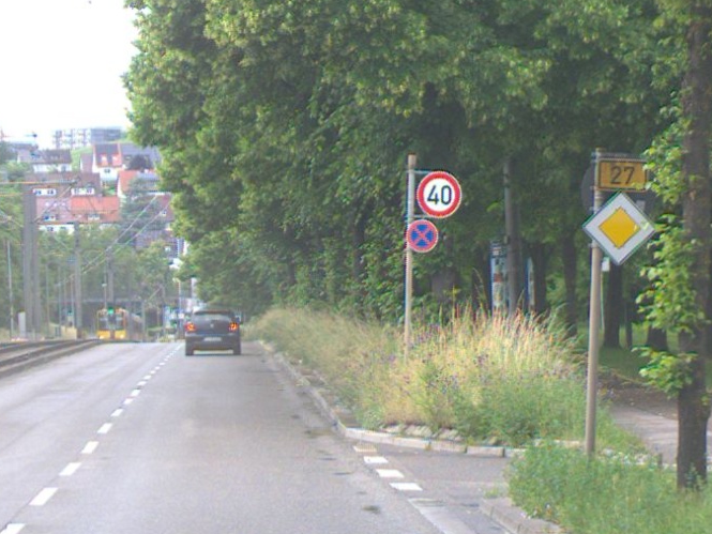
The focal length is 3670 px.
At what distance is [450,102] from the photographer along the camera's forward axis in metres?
53.2

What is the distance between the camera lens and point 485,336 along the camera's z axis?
46239mm

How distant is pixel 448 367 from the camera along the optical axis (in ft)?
144

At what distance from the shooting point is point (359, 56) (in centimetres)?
5505

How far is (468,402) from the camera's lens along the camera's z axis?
43.2 meters

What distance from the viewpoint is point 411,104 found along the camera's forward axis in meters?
52.7

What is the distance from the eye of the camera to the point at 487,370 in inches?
1657

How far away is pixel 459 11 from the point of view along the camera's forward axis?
50.9m

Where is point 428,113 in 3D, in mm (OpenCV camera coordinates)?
(1058, -2208, 53285)

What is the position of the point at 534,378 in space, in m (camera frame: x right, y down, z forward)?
(2.01, 1.25, 41.29)

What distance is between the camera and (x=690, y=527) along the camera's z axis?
20.4m

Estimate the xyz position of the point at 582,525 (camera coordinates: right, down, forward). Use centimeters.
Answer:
(153, 173, 2468)
